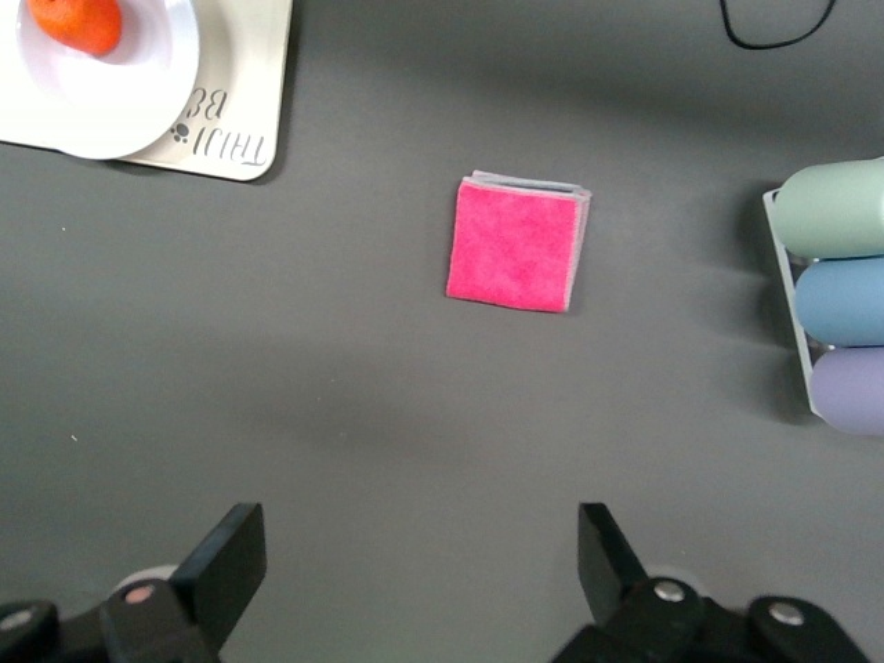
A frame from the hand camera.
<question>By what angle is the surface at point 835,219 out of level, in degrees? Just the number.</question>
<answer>75</answer>
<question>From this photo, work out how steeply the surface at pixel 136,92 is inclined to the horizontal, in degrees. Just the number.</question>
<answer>1</answer>
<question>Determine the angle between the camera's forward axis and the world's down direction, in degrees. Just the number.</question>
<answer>11</answer>
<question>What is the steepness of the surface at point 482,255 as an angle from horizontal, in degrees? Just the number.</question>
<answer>1</answer>
